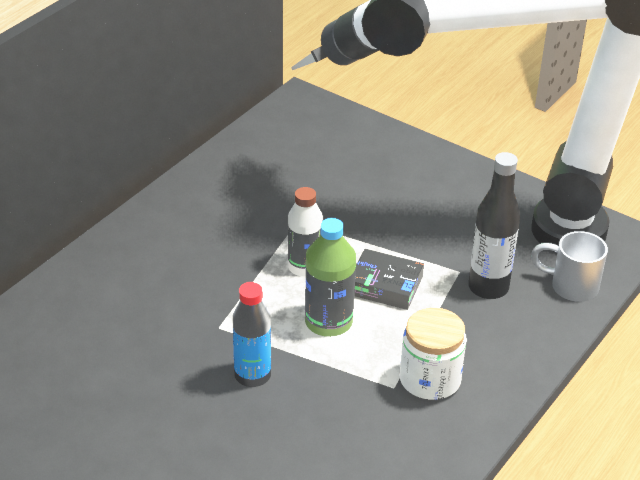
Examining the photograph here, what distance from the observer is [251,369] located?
1.732 m

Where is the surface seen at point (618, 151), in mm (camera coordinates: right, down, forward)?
(803, -238, 3519)

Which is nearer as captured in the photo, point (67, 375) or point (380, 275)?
point (67, 375)

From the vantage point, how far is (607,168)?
6.326 ft

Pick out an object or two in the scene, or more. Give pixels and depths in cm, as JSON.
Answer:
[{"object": "box", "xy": [387, 278], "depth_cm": 188.1}]

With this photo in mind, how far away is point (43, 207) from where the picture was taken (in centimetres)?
193.8

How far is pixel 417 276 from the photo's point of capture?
1.885 m

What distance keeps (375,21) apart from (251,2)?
1.651 ft

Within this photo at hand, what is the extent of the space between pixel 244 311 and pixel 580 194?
0.548 meters

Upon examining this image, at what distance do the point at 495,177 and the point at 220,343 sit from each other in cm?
44.2

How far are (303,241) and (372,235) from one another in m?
0.158

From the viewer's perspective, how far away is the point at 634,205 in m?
3.345

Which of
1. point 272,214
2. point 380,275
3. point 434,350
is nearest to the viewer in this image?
point 434,350

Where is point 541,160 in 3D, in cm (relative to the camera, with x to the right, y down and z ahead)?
(58.9, -21.1, 348.2)

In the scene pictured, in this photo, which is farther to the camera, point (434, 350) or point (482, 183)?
point (482, 183)

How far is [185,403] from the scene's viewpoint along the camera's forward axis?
5.675ft

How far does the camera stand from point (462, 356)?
1712 mm

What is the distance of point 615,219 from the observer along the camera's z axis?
2.037m
